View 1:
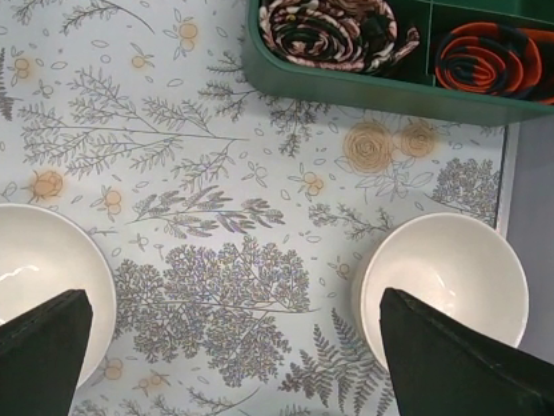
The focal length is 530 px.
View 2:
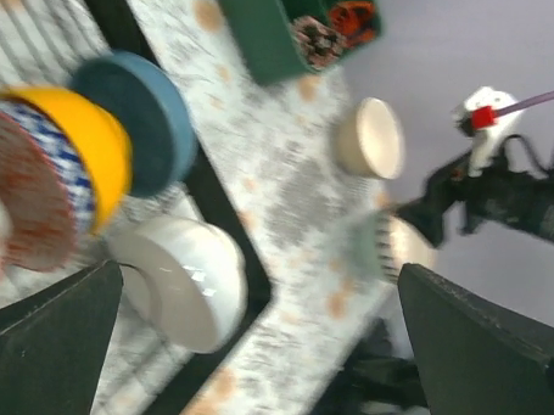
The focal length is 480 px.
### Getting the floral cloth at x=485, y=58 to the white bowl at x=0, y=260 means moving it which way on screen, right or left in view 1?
left

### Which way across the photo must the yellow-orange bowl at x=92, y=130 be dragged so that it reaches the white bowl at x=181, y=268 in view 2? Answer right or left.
right

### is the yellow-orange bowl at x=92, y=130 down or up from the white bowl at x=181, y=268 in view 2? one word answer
up

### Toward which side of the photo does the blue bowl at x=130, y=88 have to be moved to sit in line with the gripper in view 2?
right

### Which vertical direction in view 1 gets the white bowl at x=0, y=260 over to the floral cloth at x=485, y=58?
up

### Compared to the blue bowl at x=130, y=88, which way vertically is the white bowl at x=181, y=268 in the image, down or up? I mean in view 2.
down

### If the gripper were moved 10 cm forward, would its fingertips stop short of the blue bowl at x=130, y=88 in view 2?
yep

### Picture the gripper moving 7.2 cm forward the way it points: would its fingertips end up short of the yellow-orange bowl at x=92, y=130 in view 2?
yep

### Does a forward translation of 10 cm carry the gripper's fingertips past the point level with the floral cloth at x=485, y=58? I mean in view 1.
nope

